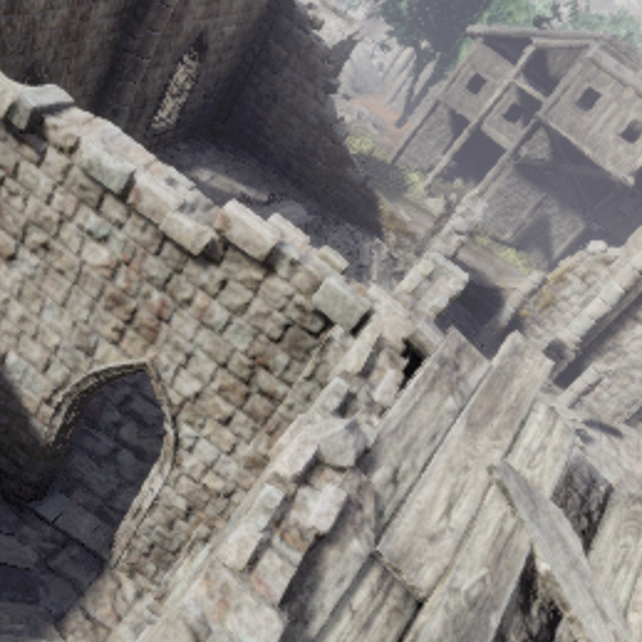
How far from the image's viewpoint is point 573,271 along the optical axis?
29.0 m

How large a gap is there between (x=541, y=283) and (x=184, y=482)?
17.6 m

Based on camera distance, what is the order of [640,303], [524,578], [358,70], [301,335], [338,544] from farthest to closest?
1. [358,70]
2. [640,303]
3. [301,335]
4. [524,578]
5. [338,544]

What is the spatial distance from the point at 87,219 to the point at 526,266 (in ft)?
110

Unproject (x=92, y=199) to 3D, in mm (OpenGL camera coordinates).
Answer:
(-3100, 1570, -10791)

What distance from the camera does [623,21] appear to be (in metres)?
90.2

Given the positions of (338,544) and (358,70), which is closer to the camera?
(338,544)

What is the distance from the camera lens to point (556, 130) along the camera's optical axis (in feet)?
128

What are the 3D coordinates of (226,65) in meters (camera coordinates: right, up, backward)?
(-3.34, 8.23, -28.23)

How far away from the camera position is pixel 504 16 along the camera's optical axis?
51669 mm

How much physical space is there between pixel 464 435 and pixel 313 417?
1.91 meters

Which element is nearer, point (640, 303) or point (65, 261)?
point (65, 261)

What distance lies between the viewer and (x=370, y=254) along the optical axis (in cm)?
2862

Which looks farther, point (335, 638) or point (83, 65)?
point (83, 65)

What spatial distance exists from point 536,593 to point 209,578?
13.1 ft

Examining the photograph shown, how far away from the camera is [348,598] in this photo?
22.2 ft

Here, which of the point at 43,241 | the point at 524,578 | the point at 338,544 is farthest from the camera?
the point at 43,241

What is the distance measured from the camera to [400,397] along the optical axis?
864cm

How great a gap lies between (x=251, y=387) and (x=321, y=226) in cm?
1824

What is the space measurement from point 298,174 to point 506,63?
17.3m

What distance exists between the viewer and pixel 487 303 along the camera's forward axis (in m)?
30.3

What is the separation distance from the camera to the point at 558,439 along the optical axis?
9.79 metres

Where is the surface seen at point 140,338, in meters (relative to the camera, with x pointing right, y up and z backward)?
(-2.65, -0.29, -11.40)
